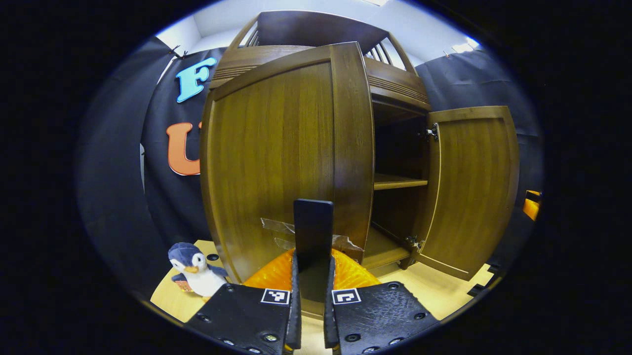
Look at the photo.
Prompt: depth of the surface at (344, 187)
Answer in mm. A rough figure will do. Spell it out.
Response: one hundred forty-six millimetres

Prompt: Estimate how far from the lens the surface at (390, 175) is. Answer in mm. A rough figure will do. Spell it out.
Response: four hundred ninety-six millimetres

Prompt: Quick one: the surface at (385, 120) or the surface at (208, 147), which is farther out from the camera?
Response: the surface at (385, 120)

